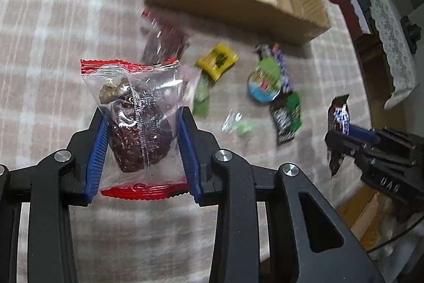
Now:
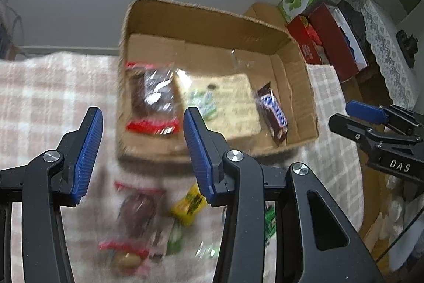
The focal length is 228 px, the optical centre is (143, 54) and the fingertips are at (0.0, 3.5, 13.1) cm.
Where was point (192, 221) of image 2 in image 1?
[219, 78]
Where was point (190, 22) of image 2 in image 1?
out of view
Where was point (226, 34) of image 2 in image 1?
out of view
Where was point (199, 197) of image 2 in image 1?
[224, 56]
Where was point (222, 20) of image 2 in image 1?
out of view
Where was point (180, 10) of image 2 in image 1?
out of view
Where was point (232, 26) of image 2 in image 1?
out of view
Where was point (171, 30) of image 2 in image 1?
out of view
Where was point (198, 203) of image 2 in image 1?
[223, 60]
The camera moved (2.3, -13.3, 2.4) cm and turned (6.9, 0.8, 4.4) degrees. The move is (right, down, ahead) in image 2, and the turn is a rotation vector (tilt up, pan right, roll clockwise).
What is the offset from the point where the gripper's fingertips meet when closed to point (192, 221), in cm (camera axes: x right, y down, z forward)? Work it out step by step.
Match in image 1: (219, 78)
Lens distortion: too large to triangulate
Estimated depth ~ 18.7 cm
Right of the camera ~ 5.2 cm
Down from the camera ~ 17.4 cm
From the fingertips = (right, down, depth) - fingertips = (5.2, 17.4, 18.7) - (0.0, 3.5, 13.1) = (5.2, 13.9, 5.6) cm
Would the fingertips close on that exact spot? no
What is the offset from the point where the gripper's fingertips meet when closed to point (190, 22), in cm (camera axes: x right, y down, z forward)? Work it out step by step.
Match in image 1: out of view, so can't triangulate
Estimated depth ~ 28.3 cm
Right of the camera ~ 6.0 cm
Down from the camera ~ -4.0 cm
From the fingertips = (right, down, depth) - fingertips = (6.0, -4.0, 28.3) - (0.0, 3.5, 13.1) = (6.0, -7.5, 15.2) cm
Would the fingertips close on that exact spot? no
